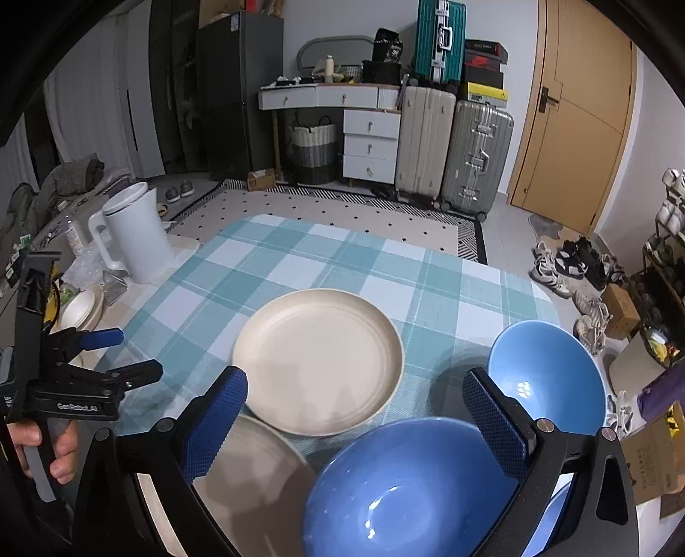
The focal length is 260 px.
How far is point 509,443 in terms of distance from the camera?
0.208 feet

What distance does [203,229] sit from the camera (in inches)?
65.74

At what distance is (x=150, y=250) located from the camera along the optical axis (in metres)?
0.536

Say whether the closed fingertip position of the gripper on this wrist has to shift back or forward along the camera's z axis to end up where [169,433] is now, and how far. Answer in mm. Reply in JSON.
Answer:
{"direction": "back", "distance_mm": 73}

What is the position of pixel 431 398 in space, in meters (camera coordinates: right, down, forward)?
(0.105, 0.140, 0.326)

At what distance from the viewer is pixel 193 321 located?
39.6 centimetres

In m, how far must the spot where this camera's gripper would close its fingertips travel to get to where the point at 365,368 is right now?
0.237

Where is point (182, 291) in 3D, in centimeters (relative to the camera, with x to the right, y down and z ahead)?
(-34.2, -0.7, 44.4)

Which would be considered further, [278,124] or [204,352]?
[278,124]

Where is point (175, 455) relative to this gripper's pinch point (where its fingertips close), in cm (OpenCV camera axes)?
(-5.2, 0.9, -7.8)

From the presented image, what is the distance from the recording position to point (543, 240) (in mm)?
1792

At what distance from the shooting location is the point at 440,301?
1.496ft

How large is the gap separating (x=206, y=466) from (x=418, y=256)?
54.0 cm

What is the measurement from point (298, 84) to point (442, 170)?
1340 millimetres

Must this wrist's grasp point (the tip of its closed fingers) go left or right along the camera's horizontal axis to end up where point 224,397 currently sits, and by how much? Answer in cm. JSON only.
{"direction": "left", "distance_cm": 4.8}

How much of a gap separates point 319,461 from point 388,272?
0.356 meters

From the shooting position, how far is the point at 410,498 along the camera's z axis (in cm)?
22.1

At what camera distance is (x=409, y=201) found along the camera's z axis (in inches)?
75.72

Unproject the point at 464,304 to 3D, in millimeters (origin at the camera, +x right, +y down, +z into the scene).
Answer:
(203, 17, 453)

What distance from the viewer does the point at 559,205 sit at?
2.073 m

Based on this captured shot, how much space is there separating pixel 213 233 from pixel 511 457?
192.3cm

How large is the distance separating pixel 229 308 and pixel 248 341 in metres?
0.099

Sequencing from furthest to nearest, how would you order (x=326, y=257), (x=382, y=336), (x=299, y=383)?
(x=326, y=257), (x=382, y=336), (x=299, y=383)

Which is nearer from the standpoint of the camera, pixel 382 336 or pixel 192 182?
pixel 382 336

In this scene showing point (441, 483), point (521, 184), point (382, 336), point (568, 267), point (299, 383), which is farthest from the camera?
point (521, 184)

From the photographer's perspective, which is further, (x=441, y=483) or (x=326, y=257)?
(x=326, y=257)

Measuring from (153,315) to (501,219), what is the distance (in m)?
2.395
